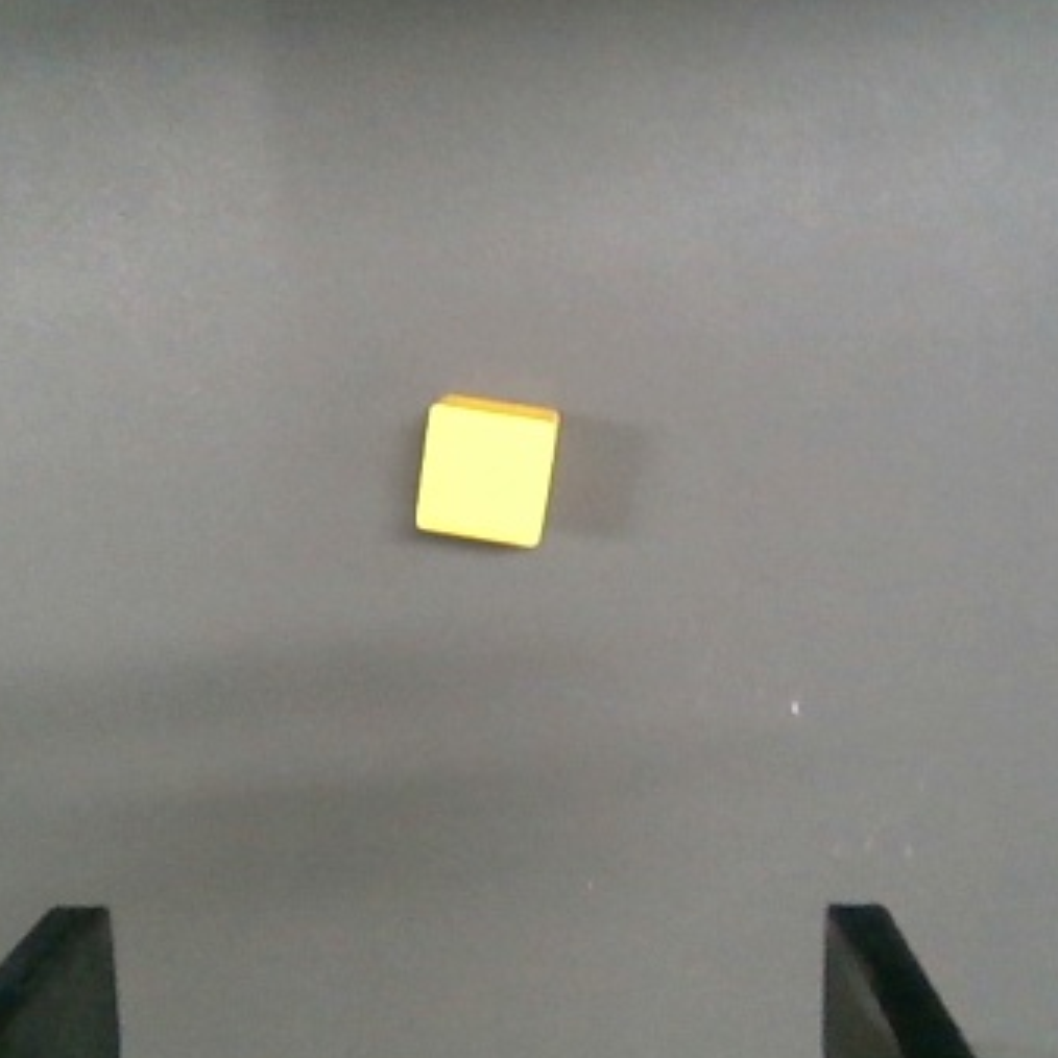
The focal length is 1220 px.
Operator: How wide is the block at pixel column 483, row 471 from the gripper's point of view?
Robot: Looks like 0.054 meters.
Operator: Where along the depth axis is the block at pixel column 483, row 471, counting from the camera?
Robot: 0.479 meters.
